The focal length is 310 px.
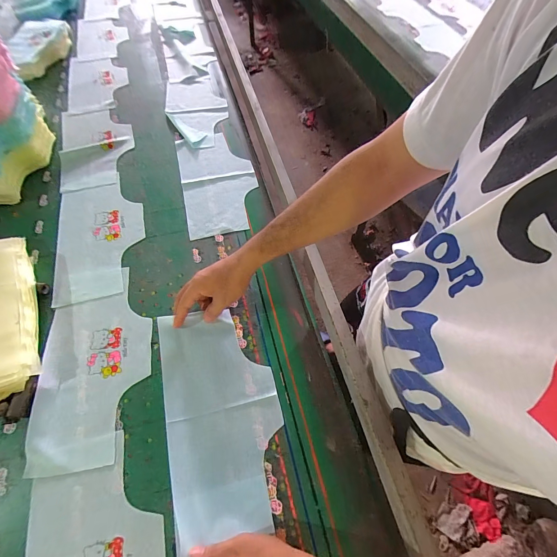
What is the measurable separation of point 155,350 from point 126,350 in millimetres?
49

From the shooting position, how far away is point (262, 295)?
0.56 m

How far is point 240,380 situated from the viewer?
488mm

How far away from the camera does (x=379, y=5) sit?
121.7 cm

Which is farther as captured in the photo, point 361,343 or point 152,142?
point 152,142

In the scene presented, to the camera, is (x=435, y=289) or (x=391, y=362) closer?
(x=435, y=289)

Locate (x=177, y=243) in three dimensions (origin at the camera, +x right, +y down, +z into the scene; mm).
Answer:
(-206, -72, 625)

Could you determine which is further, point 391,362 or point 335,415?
point 335,415

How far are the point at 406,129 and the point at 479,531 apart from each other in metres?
1.46

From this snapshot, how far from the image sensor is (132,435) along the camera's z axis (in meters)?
0.45

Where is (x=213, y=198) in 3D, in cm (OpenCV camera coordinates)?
(-14.4, -17.8, 68.1)

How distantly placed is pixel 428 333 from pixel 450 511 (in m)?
1.29

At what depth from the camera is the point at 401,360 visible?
1.174 feet

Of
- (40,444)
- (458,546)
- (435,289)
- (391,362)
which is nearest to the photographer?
(435,289)

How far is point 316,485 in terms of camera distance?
1.386 ft

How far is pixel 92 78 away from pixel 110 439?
3.562 ft

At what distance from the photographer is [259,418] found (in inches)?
18.17

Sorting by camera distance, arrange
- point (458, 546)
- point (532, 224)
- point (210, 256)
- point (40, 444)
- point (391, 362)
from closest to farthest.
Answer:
point (532, 224) → point (391, 362) → point (40, 444) → point (210, 256) → point (458, 546)

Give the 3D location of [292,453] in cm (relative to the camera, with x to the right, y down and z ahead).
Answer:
(2.0, 25.0, 44.0)

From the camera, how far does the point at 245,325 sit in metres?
0.54

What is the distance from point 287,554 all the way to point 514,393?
11.91 inches

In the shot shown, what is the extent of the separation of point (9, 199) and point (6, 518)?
0.61m

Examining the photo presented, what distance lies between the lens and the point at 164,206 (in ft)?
2.23
